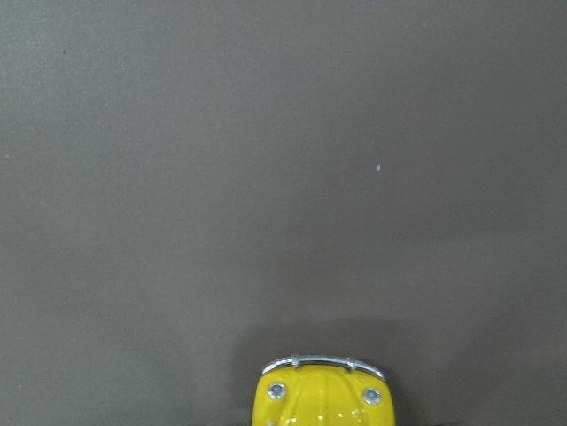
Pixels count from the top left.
Depth to the point at (459,390), please. Measure in m. Roughly is fine. approximately 0.16 m
Depth to the point at (449,370), please. Measure in m. Roughly is fine. approximately 0.16 m
Depth to the point at (46,358), please. Measure in m. Roughly is fine. approximately 0.16 m
Depth to the point at (146,208), please. Measure in m. Roughly is fine. approximately 0.15 m
Depth to the point at (233,17), please. Measure in m. Roughly is fine. approximately 0.15 m
Depth to the point at (342,222), please. Measure in m. Roughly is fine. approximately 0.15 m
